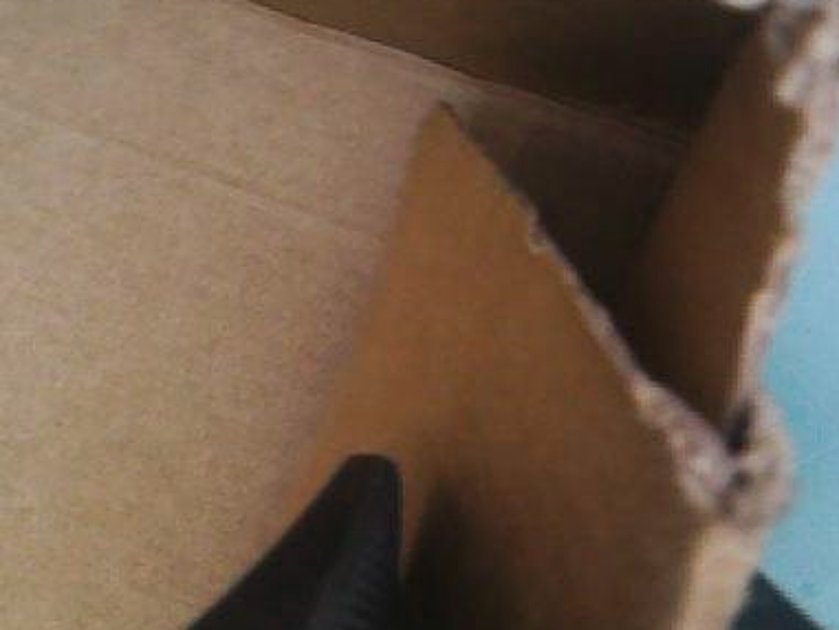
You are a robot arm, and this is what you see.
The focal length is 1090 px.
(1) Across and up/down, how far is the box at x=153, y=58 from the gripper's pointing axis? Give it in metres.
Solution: Left: 0.064 metres, up: 0.035 metres
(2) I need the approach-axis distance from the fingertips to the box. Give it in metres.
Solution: ~0.099 metres
